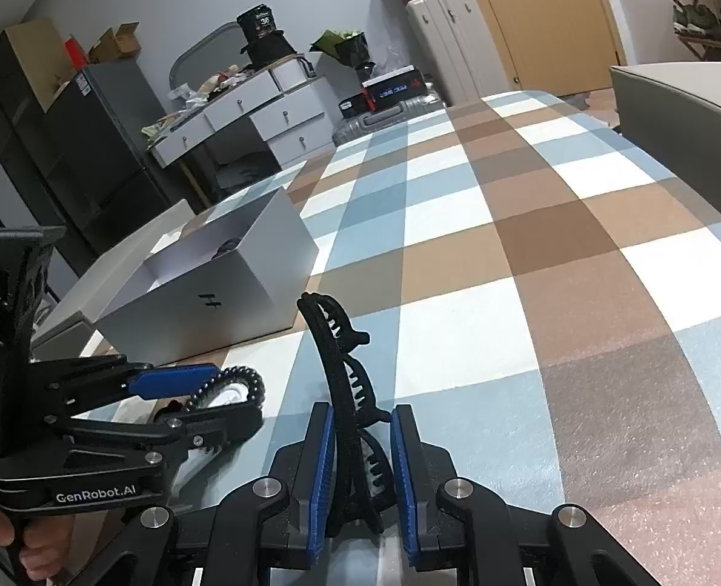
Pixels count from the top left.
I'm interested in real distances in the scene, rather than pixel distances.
distance from the point at (647, 277) to the point at (274, 353) is roughly 21 cm
The camera's distance to the point at (274, 353) is greater than its distance to the point at (304, 526) by 16 cm.
The point at (325, 40) has a depth from the camera of 152 cm.
